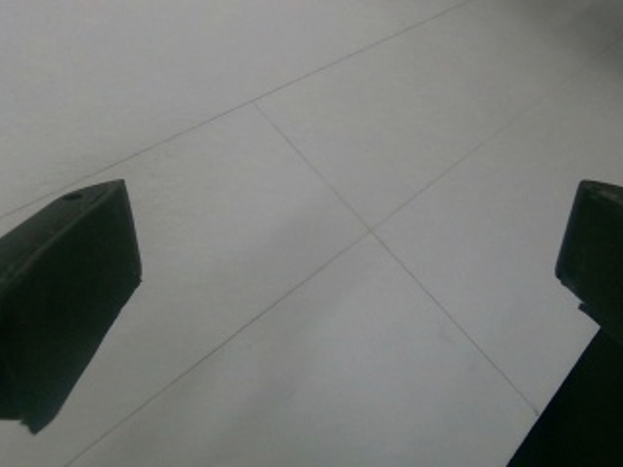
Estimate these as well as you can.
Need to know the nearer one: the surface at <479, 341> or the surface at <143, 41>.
surface at <479, 341>
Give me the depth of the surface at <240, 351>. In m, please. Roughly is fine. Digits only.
0.16
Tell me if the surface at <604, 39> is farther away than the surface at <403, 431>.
yes
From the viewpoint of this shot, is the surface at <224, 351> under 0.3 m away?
yes
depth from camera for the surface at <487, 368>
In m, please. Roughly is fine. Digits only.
0.18
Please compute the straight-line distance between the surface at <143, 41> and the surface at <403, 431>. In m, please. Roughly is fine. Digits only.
0.23
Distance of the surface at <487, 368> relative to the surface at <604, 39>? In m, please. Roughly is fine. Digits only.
0.30
